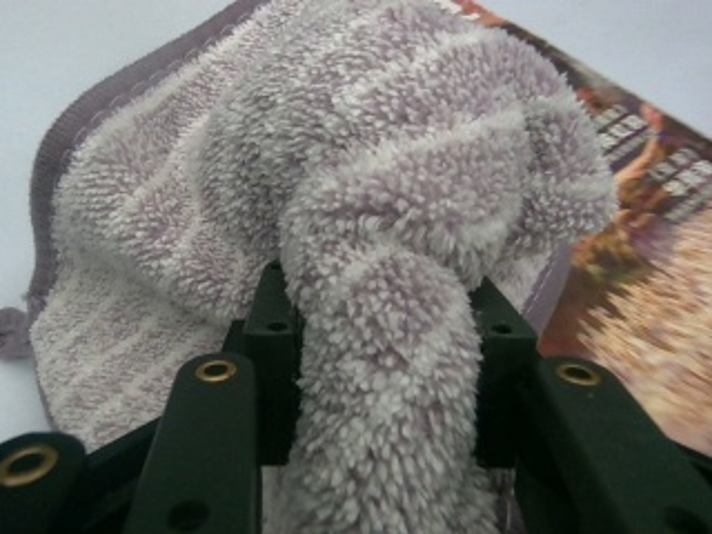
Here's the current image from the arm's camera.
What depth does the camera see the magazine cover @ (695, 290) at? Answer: 6.9 inches.
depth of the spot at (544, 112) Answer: 3.8 inches.
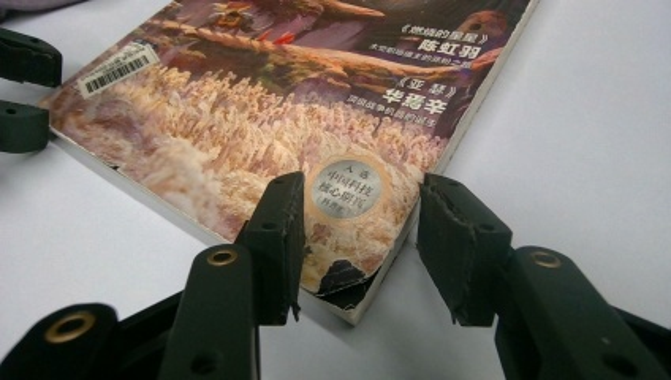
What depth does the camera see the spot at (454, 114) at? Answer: 5.0 inches.
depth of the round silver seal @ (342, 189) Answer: 4.5 inches.
